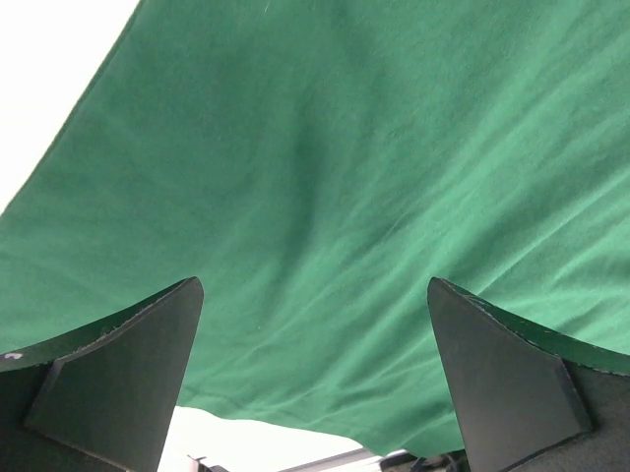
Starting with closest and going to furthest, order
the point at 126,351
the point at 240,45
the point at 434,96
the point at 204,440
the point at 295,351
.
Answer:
the point at 126,351
the point at 240,45
the point at 434,96
the point at 295,351
the point at 204,440

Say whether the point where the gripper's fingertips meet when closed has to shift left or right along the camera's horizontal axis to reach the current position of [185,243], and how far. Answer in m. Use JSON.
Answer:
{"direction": "left", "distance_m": 0.055}

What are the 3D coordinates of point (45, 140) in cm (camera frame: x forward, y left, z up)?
(13.6, 9.3, 3.7)

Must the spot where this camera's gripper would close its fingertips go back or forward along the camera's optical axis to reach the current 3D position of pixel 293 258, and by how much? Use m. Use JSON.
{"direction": "forward", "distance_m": 0.043}

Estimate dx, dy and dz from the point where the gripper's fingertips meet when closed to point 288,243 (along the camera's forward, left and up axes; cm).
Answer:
(3.6, 0.9, 1.7)

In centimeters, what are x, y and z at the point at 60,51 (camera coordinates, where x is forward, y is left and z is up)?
(11.8, 7.6, 5.9)

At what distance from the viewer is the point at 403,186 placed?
0.568 ft

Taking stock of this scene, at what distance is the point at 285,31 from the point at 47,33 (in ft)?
0.233

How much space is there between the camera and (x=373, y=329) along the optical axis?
0.244m

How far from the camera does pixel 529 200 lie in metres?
0.190

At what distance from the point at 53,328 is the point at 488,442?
0.680 ft

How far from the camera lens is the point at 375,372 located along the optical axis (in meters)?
0.280

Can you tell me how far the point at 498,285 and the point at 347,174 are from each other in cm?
13.2

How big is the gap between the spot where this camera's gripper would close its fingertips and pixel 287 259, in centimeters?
4.5

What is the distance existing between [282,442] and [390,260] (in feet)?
0.746

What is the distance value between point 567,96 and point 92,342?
188 mm

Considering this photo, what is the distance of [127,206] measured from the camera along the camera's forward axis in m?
0.159

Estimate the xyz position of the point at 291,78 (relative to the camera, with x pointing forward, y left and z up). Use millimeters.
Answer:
(134, 7, 58)

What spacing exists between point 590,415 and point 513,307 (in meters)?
0.209

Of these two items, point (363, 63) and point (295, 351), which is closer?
point (363, 63)

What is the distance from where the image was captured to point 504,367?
0.292 feet

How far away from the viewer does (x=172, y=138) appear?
143mm

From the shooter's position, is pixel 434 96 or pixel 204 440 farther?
pixel 204 440

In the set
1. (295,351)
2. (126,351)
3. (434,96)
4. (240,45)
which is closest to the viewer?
(126,351)

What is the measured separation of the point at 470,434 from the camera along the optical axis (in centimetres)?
11.0

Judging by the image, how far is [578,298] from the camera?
256 millimetres

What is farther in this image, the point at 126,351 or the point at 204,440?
the point at 204,440
